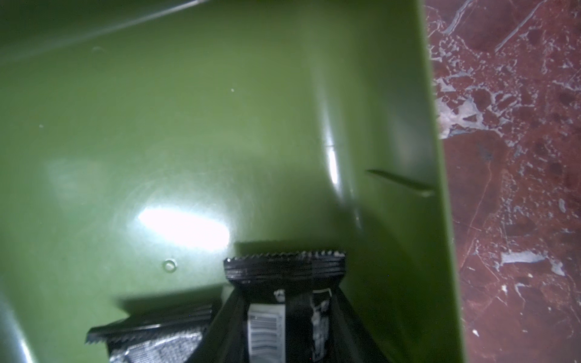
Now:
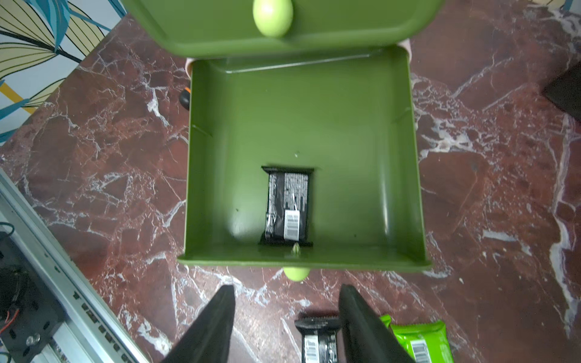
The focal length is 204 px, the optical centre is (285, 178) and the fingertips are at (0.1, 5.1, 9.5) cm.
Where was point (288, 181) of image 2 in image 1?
[159, 356]
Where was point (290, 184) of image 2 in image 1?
[163, 359]
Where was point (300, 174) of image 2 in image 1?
[184, 332]
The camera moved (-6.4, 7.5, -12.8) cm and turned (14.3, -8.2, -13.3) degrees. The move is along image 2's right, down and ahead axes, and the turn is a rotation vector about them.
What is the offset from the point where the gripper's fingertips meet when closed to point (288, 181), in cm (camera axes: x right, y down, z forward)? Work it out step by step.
Match in image 1: (159, 356)
Lens distortion: small
Corrected for the turn = (159, 356) rotated by (-14.3, 8.2, 13.3) degrees = (121, 403)
Parallax in y = 403 - 181 = 222 px
Pixels from centre = 403 - 178 = 225 px
Depth = (focal length · move down - pixels from centre · move ahead) / parallax = (204 · 7.5 - 225 · (-12.8)) / 222 = (1530 - (-2880)) / 222 = 4410 / 222 = 19.9 cm
Right of the camera = (x - centre x) · depth / focal length = (288 - 285) · 19.9 / 204 = 0.3 cm
Down from the camera = (y - centre y) · depth / focal length = (181 - 178) · 19.9 / 204 = 0.3 cm
From the fingertips = (right, down, depth) - fingertips = (0.3, 0.3, 19.9) - (0.1, 5.1, 9.5) = (0.2, -4.8, 10.4) cm
If I closed now, would that point be between the fingertips? no
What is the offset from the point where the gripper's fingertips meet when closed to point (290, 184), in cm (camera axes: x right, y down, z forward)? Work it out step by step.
Match in image 1: (163, 359)
Lens distortion: small
Corrected for the turn = (163, 359) rotated by (-14.3, 8.2, 13.3) degrees = (123, 409)
Parallax in y = 409 - 184 = 225 px
Pixels from centre = 409 - 178 = 231 px
Depth = (focal length · move down - pixels from centre · move ahead) / parallax = (204 · 7.5 - 231 · (-12.8)) / 225 = (1530 - (-2956.8)) / 225 = 4486.8 / 225 = 19.9 cm
Right of the camera = (x - centre x) · depth / focal length = (290 - 285) · 19.9 / 204 = 0.5 cm
Down from the camera = (y - centre y) · depth / focal length = (184 - 178) · 19.9 / 204 = 0.6 cm
From the fingertips = (right, down, depth) - fingertips = (0.5, 0.6, 19.9) - (0.1, 5.1, 9.5) = (0.4, -4.5, 10.4) cm
If I closed now, would that point be between the fingertips? no
